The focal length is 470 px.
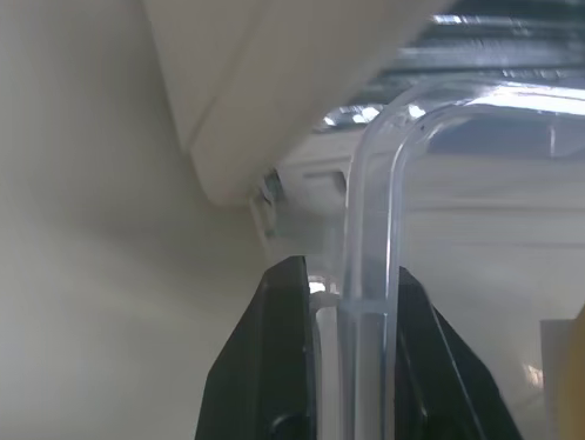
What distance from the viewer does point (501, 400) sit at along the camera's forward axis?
0.063 metres

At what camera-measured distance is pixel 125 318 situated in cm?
14.1

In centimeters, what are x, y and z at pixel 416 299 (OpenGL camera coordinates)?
(2.0, -1.3, -7.6)

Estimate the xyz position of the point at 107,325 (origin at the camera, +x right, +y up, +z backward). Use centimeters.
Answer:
(-5.6, -3.2, -13.9)

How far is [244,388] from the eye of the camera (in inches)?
2.45

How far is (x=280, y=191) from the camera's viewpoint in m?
0.144

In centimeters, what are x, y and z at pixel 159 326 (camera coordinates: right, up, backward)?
(-4.1, -3.3, -14.3)

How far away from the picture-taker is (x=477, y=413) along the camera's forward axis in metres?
0.060

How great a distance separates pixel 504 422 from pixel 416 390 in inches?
0.48

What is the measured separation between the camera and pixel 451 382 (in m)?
0.063

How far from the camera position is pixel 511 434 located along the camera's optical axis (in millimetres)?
59

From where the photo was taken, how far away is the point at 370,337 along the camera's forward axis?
75 mm

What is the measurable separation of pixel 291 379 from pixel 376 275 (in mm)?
26

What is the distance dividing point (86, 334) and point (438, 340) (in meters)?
0.109

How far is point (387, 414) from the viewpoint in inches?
2.78
